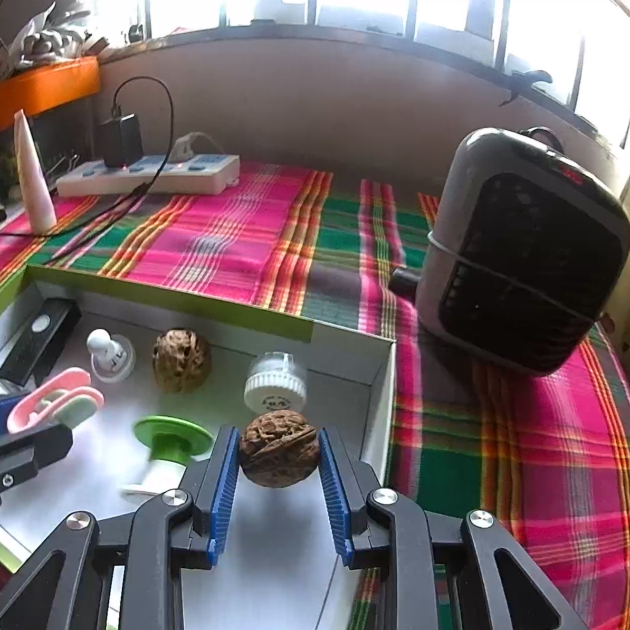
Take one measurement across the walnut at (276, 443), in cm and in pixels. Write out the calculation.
True span ≈ 2.8 cm
Endpoints: (270, 412), (285, 486)
Span in pixels = √((285 - 270)² + (486 - 412)²) = 76 px
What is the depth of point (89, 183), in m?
0.323
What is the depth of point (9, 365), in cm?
13.4
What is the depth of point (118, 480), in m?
0.125
